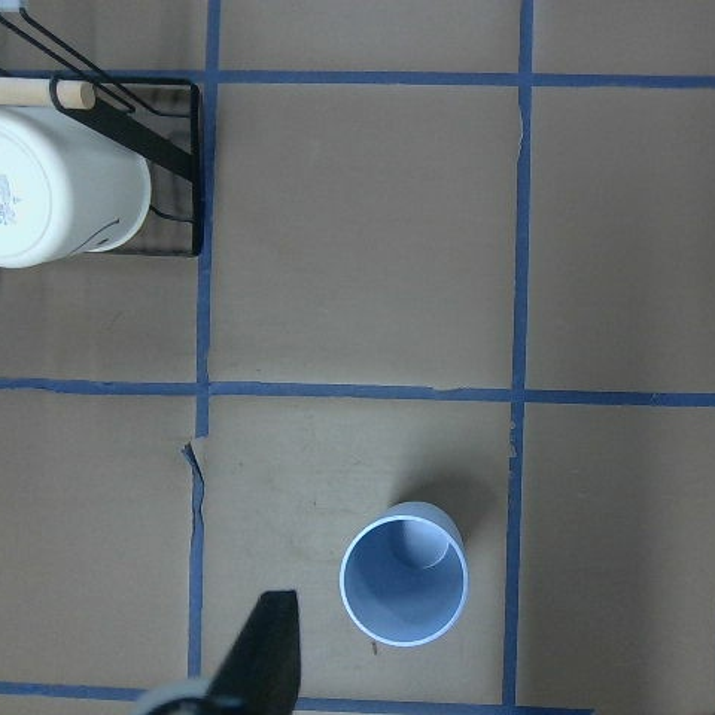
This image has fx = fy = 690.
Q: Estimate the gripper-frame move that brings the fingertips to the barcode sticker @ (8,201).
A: 25.7 cm left, then 11.9 cm up, then 23.1 cm forward
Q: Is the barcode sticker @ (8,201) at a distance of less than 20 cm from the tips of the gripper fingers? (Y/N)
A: N
